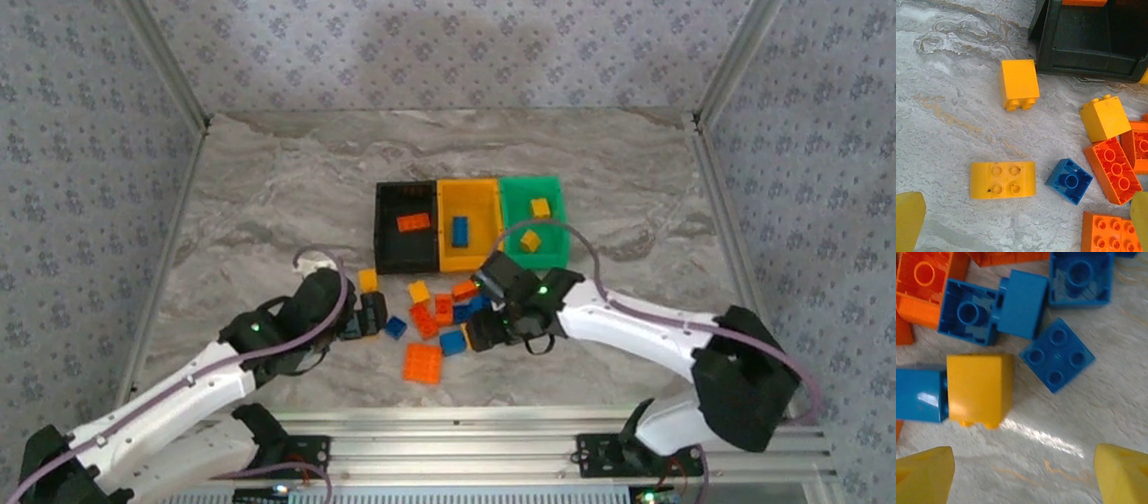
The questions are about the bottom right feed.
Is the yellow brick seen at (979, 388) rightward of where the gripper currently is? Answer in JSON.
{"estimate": false}

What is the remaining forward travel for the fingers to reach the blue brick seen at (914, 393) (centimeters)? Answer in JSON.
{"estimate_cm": 3.7}

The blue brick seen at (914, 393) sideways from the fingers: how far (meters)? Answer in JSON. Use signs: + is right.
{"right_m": -0.064}

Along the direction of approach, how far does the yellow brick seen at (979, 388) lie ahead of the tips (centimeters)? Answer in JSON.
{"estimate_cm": 3.1}

